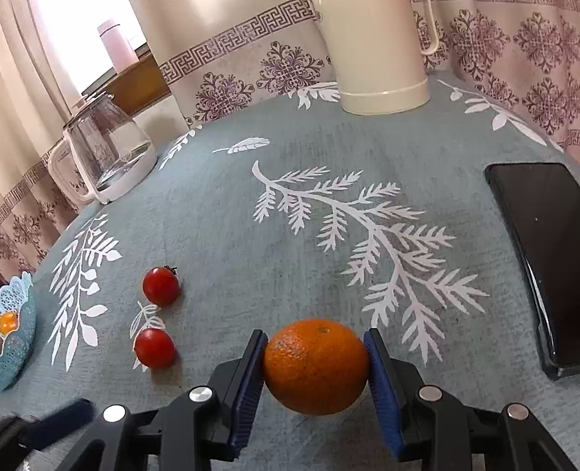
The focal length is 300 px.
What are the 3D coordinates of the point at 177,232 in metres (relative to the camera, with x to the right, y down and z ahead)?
(-0.114, -0.005, 0.291)

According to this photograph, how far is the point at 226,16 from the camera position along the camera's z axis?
0.482 meters

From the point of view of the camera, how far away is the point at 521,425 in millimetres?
48

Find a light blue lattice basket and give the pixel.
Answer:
[2,349]

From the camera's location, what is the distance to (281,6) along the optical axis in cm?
44.2

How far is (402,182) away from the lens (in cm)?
22.0

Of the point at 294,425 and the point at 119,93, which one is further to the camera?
the point at 119,93

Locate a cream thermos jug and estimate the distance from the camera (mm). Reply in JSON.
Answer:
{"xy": [374, 37], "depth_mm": 281}

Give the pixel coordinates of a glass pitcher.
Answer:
[109,154]

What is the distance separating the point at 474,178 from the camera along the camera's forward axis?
19.5 cm

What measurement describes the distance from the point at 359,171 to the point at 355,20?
0.635ft

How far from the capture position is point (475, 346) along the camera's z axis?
0.112 metres

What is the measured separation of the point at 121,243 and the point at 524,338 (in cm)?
39.6

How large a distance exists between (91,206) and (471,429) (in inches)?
27.14

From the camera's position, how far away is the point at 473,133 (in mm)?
237

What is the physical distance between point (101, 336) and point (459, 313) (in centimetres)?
27.6

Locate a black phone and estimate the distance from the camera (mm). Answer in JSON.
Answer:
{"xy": [571, 271], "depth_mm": 106}

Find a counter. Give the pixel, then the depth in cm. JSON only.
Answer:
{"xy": [270, 183], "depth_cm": 28.6}

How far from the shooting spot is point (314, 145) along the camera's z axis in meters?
0.316

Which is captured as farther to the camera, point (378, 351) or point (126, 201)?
point (126, 201)

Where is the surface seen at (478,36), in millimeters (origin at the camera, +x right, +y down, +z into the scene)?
(336, -386, 384)

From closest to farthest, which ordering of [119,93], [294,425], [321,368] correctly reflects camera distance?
[321,368], [294,425], [119,93]
